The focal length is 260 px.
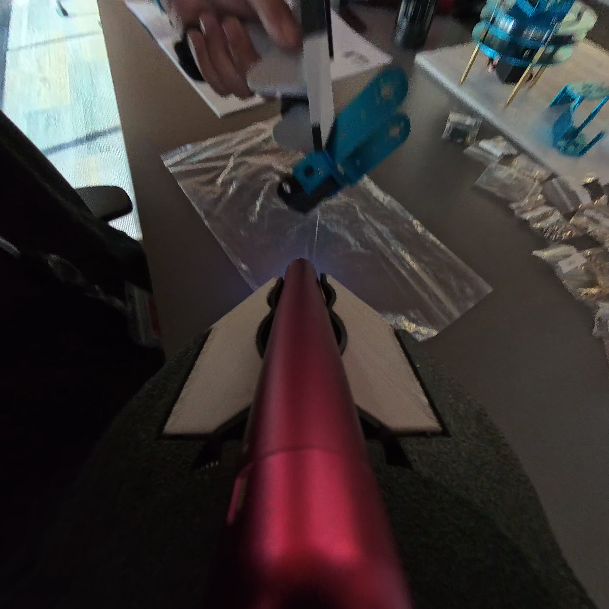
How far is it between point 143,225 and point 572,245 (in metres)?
0.414

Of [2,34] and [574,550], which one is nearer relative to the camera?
[574,550]

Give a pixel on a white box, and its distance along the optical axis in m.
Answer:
(358, 55), 0.405 m

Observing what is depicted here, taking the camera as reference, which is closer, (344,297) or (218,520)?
(218,520)

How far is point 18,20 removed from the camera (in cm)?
198.9

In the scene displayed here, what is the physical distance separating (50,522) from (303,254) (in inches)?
9.66

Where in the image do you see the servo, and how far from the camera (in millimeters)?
(300,194), 218 millimeters

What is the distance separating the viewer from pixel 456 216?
26.9 centimetres

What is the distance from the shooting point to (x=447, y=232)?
0.851ft

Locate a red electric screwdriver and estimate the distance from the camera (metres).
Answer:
(297,399), 0.055 metres

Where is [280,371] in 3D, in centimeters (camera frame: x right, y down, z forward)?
(-0.6, 1.6, 6.3)

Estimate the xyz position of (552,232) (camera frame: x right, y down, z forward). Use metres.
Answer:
(0.244, -0.070, 0.260)

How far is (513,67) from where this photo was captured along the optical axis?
0.334m

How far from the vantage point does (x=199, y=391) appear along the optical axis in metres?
0.072

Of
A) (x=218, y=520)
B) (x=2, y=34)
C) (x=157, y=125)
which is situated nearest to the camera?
(x=218, y=520)

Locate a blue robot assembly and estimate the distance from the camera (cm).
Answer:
(528, 24), 29.4 cm

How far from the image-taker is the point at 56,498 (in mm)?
157

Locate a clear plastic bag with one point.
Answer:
(348,245)

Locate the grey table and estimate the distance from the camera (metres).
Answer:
(501, 348), 0.209 metres

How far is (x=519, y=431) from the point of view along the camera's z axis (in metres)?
0.183

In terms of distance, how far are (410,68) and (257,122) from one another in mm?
261

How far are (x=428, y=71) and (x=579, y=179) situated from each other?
25.9cm

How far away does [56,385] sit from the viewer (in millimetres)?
158
